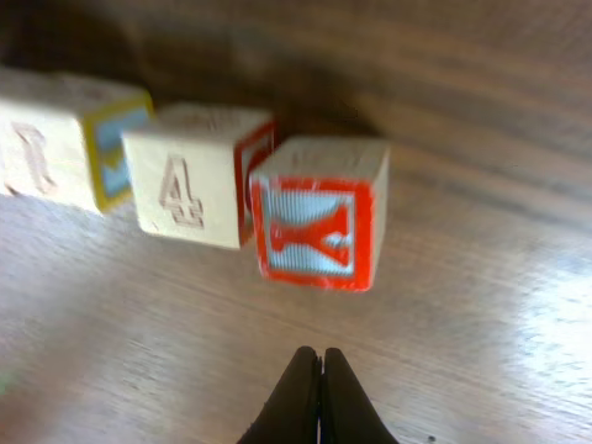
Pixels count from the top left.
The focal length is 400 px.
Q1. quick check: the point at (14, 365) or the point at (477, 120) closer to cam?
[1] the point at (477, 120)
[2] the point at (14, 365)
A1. [1]

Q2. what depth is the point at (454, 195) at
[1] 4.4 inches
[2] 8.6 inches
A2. [1]

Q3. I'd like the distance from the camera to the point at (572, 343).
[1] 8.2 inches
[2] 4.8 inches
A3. [2]

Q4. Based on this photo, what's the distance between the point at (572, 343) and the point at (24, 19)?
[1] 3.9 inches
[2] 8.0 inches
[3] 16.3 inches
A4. [2]

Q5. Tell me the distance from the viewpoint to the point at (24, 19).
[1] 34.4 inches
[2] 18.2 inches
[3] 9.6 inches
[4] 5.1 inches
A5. [4]

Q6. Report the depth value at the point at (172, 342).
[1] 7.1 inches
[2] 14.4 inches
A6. [1]

